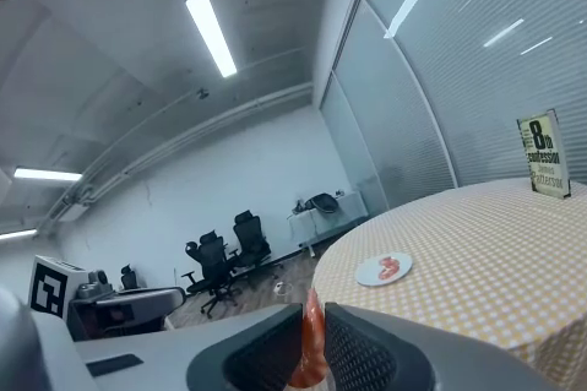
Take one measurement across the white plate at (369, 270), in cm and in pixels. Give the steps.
Actual span ≈ 15.0 cm
Opposite edges: (355, 277), (412, 261)
Span in the image = √((412 − 355)² + (277 − 261)²) = 59 px
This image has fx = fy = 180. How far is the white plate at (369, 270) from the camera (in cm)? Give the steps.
Distance = focal length × actual span ÷ span in the image = 180 × 15.0 ÷ 59 = 45.8 cm
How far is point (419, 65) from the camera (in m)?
0.916
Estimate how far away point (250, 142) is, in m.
3.227
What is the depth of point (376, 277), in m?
0.429
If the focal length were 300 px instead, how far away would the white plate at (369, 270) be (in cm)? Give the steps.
Distance = focal length × actual span ÷ span in the image = 300 × 15.0 ÷ 59 = 76.3 cm
